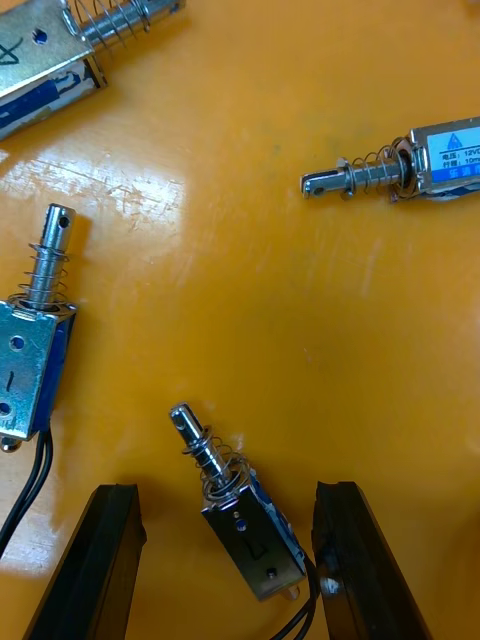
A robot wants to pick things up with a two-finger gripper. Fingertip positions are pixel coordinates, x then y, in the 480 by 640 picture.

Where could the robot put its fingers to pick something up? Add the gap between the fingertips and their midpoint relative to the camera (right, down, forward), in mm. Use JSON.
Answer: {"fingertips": [[170, 517], [296, 449]], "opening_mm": 38, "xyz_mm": [1, 45, 102]}

